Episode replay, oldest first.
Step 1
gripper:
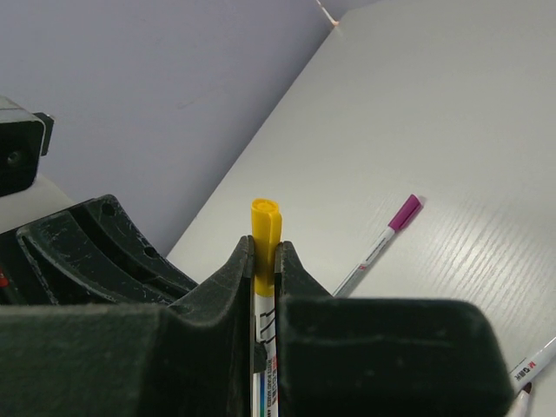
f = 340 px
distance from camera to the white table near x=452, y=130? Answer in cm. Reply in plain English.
37.3 cm or so.
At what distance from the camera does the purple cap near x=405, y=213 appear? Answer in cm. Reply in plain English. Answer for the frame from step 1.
Around 34.6 cm.
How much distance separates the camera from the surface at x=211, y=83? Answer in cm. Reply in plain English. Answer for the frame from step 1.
Its depth is about 71.0 cm.
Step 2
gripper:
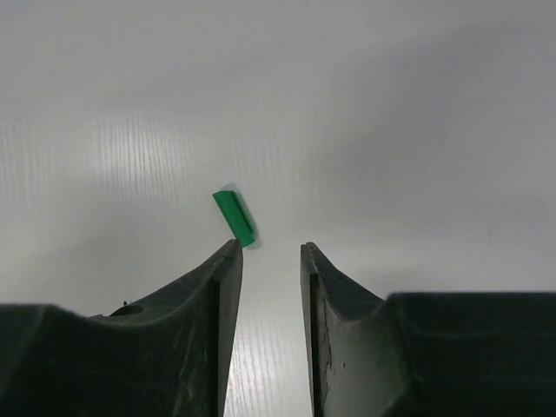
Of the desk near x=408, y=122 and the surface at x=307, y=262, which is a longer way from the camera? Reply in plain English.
Probably the desk near x=408, y=122.
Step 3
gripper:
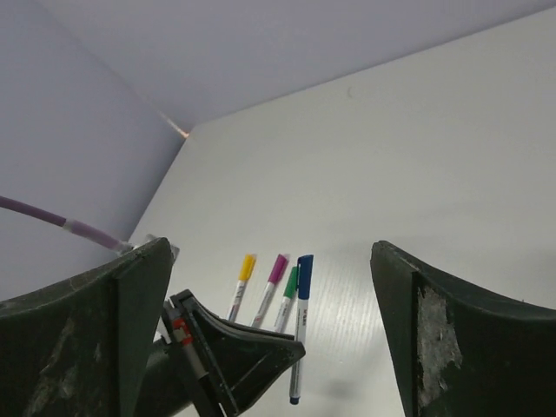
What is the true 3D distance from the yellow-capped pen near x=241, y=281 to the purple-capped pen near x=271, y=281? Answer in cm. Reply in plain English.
Around 5.6 cm, point to point.
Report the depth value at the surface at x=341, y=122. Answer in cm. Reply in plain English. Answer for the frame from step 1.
Roughly 53.2 cm from the viewpoint.
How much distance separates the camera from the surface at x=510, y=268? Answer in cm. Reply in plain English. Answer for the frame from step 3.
Roughly 31.2 cm.
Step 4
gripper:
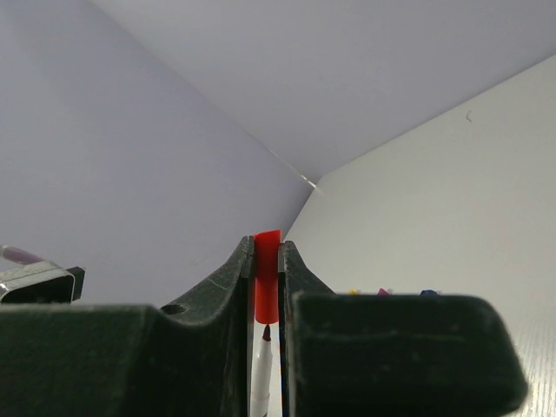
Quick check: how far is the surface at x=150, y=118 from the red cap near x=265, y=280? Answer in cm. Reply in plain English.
approx 81.0 cm
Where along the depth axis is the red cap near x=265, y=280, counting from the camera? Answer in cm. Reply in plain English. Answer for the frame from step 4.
It's roughly 14.7 cm from the lens.
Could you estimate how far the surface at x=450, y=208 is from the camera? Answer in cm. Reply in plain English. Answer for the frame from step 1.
Maybe 32.5 cm.
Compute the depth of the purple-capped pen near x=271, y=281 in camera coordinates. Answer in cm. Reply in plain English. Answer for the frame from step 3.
I'd estimate 45.1 cm.
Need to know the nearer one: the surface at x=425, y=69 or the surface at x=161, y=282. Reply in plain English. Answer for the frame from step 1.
The surface at x=161, y=282.
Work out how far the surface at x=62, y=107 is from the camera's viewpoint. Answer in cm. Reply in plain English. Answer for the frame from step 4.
Estimated at 75.4 cm.
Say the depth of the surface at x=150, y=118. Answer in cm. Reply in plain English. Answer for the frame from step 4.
The depth is 84.5 cm.
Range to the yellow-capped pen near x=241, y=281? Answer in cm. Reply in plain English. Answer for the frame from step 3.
About 48.5 cm from the camera.
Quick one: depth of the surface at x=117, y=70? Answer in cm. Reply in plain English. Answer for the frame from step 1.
Approximately 61.9 cm.
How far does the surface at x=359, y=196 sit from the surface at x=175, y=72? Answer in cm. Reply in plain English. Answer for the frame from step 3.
Approximately 54.9 cm.
